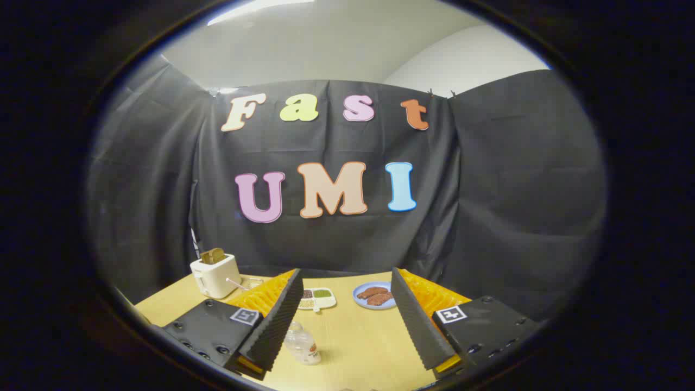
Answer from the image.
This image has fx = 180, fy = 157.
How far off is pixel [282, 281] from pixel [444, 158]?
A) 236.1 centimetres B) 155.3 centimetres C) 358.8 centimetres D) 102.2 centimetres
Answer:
D
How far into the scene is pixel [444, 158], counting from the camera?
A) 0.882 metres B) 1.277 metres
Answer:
A
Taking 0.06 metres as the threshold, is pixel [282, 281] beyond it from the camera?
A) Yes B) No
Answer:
A
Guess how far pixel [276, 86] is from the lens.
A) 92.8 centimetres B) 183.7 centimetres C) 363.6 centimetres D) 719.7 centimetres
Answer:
A
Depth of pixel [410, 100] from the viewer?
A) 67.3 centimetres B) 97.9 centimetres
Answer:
B
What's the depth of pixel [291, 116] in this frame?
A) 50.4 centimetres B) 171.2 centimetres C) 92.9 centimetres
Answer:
C
